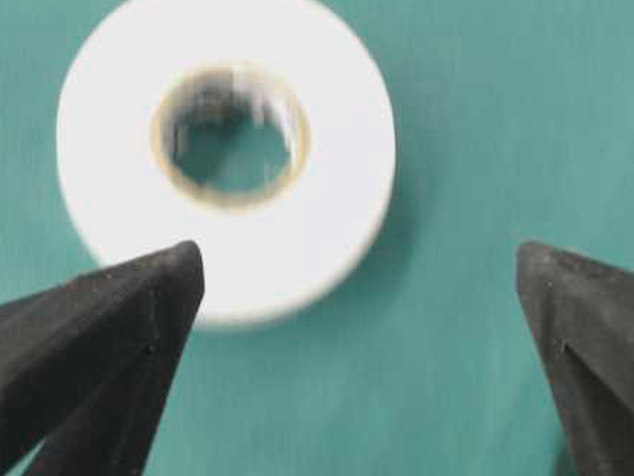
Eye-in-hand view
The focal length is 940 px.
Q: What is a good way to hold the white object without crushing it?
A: Gently, by its outer edges
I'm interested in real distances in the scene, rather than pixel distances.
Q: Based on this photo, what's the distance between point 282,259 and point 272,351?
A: Around 2.6 centimeters
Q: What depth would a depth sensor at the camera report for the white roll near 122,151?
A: Around 21.3 centimeters
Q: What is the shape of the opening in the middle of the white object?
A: Round
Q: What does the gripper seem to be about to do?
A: Pick up the white roll
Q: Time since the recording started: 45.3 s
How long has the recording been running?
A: 45.3 s
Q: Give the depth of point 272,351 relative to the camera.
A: Around 22.4 centimeters
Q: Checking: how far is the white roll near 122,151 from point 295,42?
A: Around 4.8 centimeters
